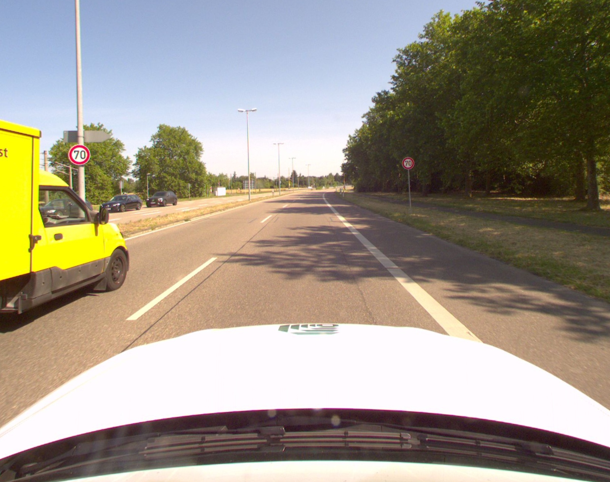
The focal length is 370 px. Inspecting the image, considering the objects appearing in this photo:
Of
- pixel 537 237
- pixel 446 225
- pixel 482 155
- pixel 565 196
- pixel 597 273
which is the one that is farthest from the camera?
pixel 565 196

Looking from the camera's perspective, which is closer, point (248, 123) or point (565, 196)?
point (565, 196)

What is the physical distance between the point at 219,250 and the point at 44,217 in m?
4.78

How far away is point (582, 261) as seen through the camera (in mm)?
6957

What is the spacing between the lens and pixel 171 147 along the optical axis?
251 ft

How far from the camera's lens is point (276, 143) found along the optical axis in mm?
71024

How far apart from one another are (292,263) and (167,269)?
242 cm

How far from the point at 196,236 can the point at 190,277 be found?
18.9 feet

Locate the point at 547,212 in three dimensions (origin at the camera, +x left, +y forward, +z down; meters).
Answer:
(-12.41, 18.98, -1.46)

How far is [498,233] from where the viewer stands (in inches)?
438

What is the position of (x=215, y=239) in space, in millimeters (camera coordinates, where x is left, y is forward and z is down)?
(2710, 11300, -78)

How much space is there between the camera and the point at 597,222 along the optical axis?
13367mm

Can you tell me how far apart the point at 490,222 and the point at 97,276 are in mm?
13287

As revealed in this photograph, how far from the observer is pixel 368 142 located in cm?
5036

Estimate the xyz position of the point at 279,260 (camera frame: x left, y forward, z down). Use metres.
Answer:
(0.54, 7.91, 0.38)

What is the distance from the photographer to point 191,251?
9183 millimetres

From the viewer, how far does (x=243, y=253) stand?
906 cm

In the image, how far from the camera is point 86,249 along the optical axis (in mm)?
4997

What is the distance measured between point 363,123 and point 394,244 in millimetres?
58096

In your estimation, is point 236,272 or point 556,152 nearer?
point 236,272

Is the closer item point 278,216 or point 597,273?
point 597,273

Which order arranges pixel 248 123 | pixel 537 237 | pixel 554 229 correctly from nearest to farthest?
pixel 537 237
pixel 554 229
pixel 248 123

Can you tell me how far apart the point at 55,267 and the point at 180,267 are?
3135 millimetres
